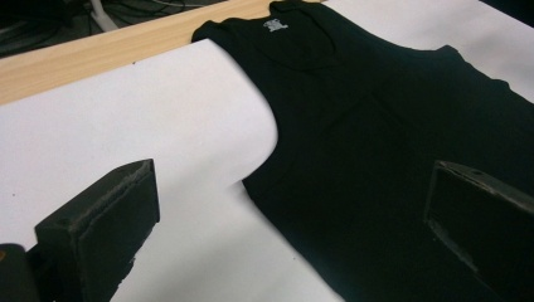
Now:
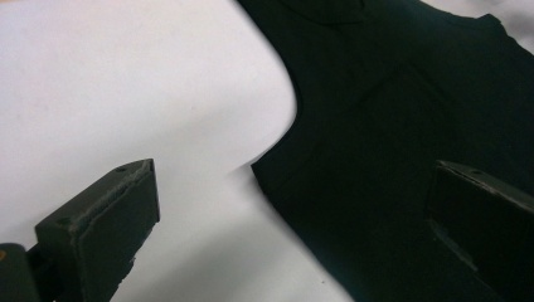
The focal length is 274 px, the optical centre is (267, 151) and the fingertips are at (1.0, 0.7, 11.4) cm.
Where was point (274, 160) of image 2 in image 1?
[259, 177]
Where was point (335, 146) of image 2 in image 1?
[306, 164]
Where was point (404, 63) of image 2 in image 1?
[367, 95]
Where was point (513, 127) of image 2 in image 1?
[458, 140]
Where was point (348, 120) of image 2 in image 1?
[317, 144]
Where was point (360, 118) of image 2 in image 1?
[327, 142]
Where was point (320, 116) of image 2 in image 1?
[295, 142]
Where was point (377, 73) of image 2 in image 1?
[343, 105]
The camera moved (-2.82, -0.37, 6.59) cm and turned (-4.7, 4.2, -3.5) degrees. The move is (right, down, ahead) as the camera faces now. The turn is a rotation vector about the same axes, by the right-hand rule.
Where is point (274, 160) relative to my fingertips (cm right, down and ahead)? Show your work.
In image 1: (259, 177)
Lens distortion: small
With the camera's turn undone = (259, 177) rotated by (4.7, -4.2, 3.5) degrees = (238, 153)
Parallax in x = 238 - 274 = -36 px
Pixels from centre = 238 - 267 = -29 px
Depth = (focal length * move right - pixels from centre * move ahead) / parallax = (274 * (-2.82) - (-29) * 6.59) / (-36) = (-772.68 - (-191.11)) / (-36) = -581.57 / (-36) = 16.2 cm
Right of the camera = (x - centre x) * depth / focal length = (274 - 267) * 16.2 / 274 = 0.4 cm
Down from the camera = (y - centre y) * depth / focal length = (160 - 151) * 16.2 / 274 = 0.5 cm
Offset = (right, down, depth) - fingertips = (0.4, 0.5, 16.2) - (1.0, 0.7, 11.4) = (-0.6, -0.2, 4.8) cm
Is that point where the fingertips would close? no
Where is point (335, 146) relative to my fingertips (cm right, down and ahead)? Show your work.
In image 1: (306, 164)
Lens distortion: small
With the camera's turn undone = (306, 164) rotated by (4.7, -4.2, 3.5) degrees = (285, 143)
Parallax in x = 285 - 335 = -50 px
Pixels from centre = 285 - 267 = 18 px
Depth = (focal length * move right - pixels from centre * move ahead) / parallax = (274 * (-2.82) - 18 * 6.59) / (-50) = (-772.68 - 118.62) / (-50) = -891.3 / (-50) = 17.8 cm
Right of the camera = (x - centre x) * depth / focal length = (335 - 267) * 17.8 / 274 = 4.4 cm
Down from the camera = (y - centre y) * depth / focal length = (146 - 151) * 17.8 / 274 = -0.3 cm
Offset = (right, down, depth) - fingertips = (4.4, -0.3, 17.8) - (1.0, 0.7, 11.4) = (3.4, -1.0, 6.4) cm
Is that point where the fingertips would close? no
